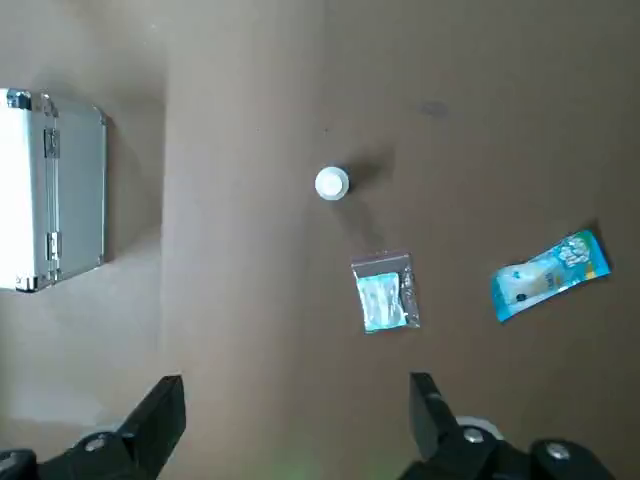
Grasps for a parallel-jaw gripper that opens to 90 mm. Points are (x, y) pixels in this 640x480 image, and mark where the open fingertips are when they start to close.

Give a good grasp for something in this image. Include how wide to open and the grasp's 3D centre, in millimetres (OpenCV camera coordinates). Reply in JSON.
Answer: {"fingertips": [[320, 163], [343, 204]], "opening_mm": 63, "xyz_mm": [15, -78, 525]}

